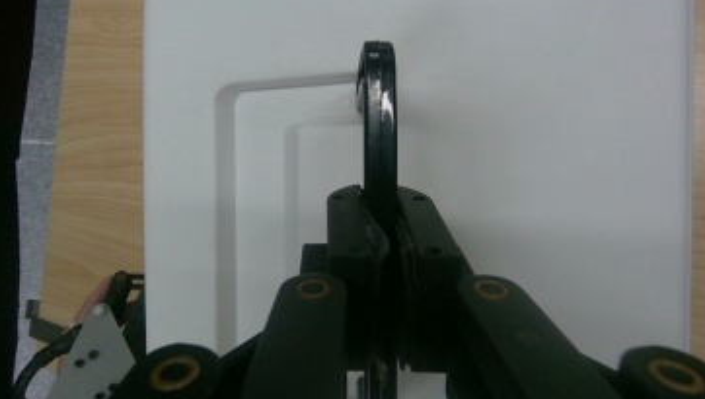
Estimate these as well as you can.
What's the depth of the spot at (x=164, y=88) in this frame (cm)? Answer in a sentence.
The camera is 15 cm from the spot at (x=164, y=88).
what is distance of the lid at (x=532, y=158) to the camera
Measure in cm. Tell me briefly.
About 11 cm.
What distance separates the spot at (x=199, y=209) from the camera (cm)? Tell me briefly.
About 14 cm.
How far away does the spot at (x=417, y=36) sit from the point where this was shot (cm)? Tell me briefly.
Somewhere near 12 cm.
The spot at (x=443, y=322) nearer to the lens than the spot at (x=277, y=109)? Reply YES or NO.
YES
